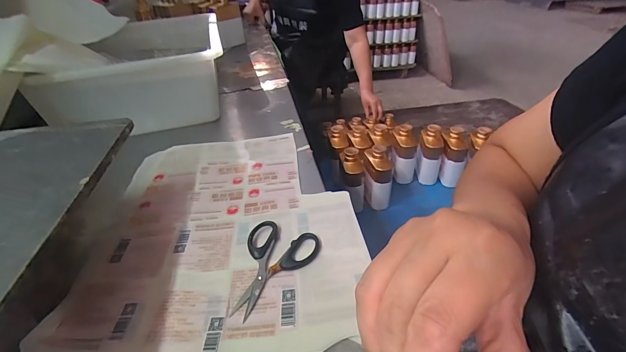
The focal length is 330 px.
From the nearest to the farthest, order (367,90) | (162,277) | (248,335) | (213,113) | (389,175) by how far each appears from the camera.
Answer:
(248,335)
(162,277)
(213,113)
(389,175)
(367,90)

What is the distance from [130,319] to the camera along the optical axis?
314mm

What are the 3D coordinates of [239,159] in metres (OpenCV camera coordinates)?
(-0.124, -0.027, 0.552)

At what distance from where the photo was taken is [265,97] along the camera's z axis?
785 millimetres

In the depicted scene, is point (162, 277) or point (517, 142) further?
point (162, 277)

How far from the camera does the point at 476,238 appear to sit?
140 millimetres

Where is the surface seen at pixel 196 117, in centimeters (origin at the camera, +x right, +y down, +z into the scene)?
(-24.3, -12.2, 68.3)

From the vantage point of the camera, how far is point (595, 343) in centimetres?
15.1

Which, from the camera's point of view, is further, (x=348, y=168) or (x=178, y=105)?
(x=348, y=168)

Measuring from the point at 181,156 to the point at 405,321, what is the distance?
1.696ft

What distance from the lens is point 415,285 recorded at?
140 millimetres

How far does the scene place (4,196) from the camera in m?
0.287

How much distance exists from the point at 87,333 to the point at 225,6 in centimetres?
116.0

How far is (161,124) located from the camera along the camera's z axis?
0.666m

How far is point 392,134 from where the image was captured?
0.955m

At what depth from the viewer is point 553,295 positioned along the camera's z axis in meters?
0.169

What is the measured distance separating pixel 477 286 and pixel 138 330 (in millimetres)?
306

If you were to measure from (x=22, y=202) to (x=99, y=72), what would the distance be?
378 millimetres

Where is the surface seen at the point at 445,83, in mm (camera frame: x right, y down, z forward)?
(1021, -710, 2513)

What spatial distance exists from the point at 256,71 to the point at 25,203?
0.770 m

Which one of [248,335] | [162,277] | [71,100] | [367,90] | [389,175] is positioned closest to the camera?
[248,335]

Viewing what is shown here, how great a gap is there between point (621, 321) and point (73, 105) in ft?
2.413

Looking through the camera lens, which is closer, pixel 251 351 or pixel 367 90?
pixel 251 351
